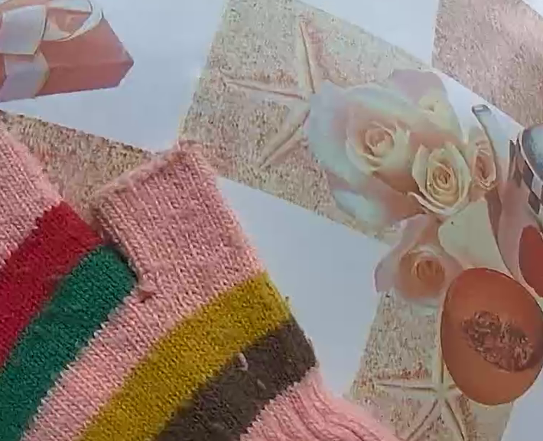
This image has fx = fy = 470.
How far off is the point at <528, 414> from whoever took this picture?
~140 mm

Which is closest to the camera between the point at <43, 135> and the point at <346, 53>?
the point at <43, 135>

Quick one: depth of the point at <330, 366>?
~122 mm

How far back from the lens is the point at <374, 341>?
~126 mm

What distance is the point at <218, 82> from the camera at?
~125 mm

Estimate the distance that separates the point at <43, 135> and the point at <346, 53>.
~90 mm

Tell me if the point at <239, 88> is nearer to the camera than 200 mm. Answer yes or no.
yes

